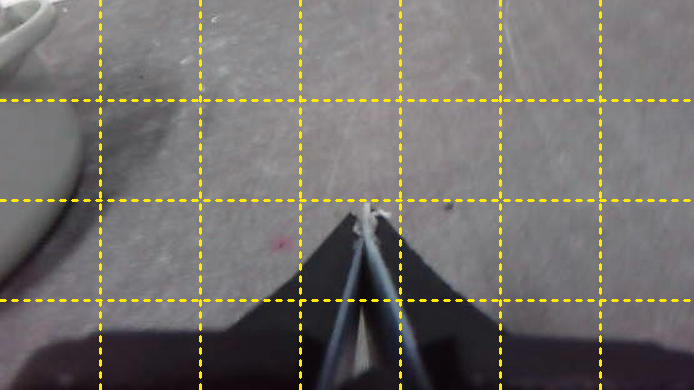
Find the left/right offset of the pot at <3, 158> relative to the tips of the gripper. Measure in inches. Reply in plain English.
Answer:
To line the gripper up with the pot at <3, 158>, it needs to move 8 inches to the left.
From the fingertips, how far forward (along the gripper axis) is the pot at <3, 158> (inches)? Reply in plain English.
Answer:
In the pointing direction, the distance still to close between the jaws and the pot at <3, 158> is 6 inches.
